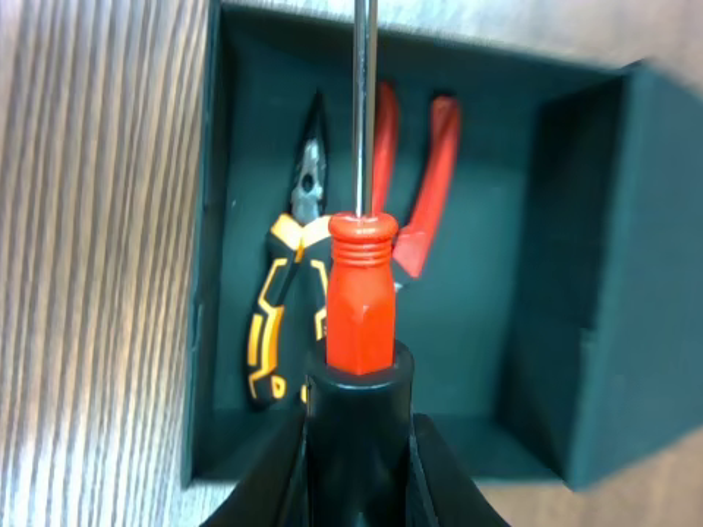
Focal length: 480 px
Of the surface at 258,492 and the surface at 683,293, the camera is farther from the surface at 683,293.
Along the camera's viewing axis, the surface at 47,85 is 0.24 m out.
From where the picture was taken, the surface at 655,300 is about 0.24 m away.
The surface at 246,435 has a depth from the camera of 0.24 m.
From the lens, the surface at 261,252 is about 0.27 m away.
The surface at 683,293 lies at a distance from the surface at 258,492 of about 0.28 m.
